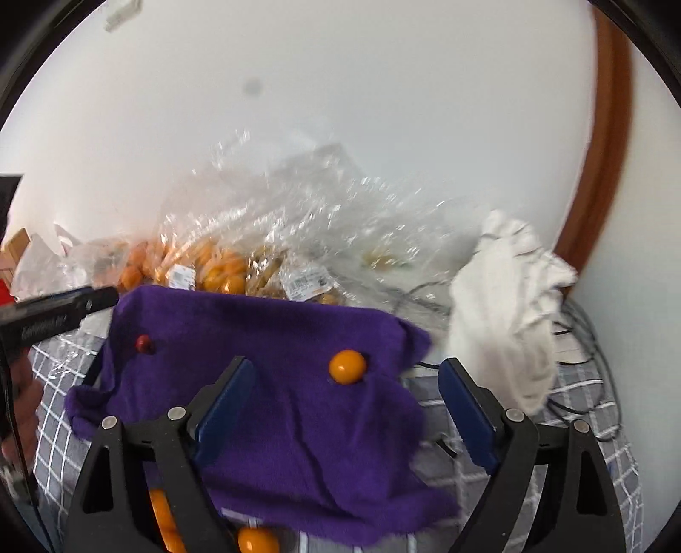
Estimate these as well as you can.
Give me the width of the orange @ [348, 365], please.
Around 3.4 cm.
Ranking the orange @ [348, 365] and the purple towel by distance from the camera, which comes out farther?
The orange.
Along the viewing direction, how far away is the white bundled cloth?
Around 21.3 cm.
